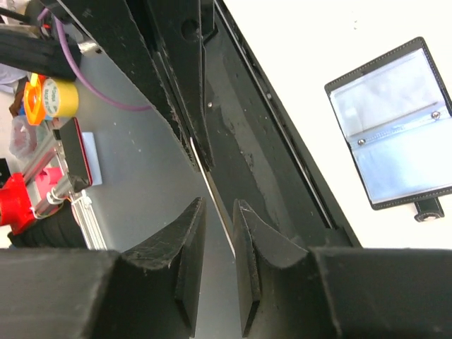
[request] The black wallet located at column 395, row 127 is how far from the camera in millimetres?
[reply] approximately 294mm
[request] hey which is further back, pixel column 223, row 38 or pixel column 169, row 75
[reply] pixel column 223, row 38
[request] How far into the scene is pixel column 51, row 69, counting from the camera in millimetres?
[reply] approximately 608mm
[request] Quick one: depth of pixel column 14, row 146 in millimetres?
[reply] approximately 2189mm
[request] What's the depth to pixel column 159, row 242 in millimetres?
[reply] approximately 84mm
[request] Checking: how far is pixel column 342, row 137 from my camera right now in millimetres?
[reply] approximately 331mm
